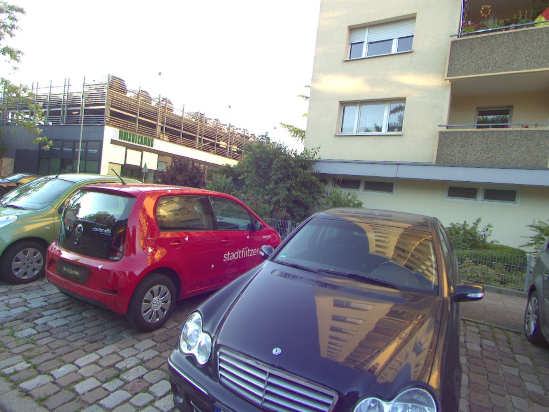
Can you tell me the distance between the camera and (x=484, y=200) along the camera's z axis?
1080 cm

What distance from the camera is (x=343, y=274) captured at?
4.00 m

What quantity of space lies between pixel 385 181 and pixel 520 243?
429cm

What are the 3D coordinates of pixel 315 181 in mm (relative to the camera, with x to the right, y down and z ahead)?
(1453, -850, 12276)

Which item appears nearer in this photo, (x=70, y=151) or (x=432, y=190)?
(x=432, y=190)

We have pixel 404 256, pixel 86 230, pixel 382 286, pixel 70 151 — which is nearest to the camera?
pixel 86 230

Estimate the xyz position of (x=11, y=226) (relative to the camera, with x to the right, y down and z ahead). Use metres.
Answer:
(-3.55, 0.26, 4.40)

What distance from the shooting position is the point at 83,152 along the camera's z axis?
2800 cm

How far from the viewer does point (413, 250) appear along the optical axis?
3.56 meters

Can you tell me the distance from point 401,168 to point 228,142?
31.1 meters

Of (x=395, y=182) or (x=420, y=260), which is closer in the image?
(x=420, y=260)

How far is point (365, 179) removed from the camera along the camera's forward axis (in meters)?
12.7

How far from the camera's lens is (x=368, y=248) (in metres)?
4.66

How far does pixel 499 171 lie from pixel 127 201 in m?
10.3

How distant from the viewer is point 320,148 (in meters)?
13.1

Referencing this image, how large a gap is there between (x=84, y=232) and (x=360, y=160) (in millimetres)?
10835

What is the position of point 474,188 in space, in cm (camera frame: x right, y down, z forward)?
(626, -53, 1097)

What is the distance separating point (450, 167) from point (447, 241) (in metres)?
8.10

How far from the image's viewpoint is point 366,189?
12749mm

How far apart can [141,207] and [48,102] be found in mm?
35565

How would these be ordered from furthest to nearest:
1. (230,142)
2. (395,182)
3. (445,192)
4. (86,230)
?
(230,142) → (395,182) → (445,192) → (86,230)

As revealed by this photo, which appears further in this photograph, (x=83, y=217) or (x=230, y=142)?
(x=230, y=142)

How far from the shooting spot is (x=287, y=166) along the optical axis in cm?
1242
